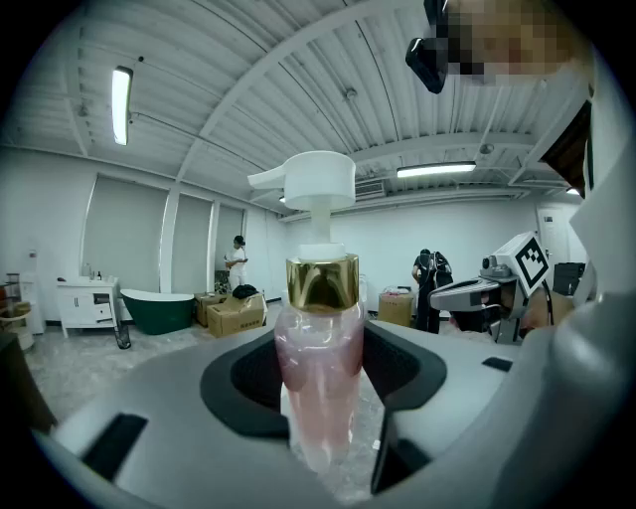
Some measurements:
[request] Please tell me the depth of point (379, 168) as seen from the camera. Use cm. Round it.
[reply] 228 centimetres
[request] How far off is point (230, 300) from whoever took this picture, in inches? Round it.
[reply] 87 inches
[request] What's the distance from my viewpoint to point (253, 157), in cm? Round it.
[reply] 207 centimetres
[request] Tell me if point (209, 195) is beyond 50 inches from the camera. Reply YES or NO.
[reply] YES
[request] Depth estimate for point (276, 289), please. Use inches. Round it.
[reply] 169 inches
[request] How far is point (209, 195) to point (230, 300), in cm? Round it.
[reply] 230 centimetres
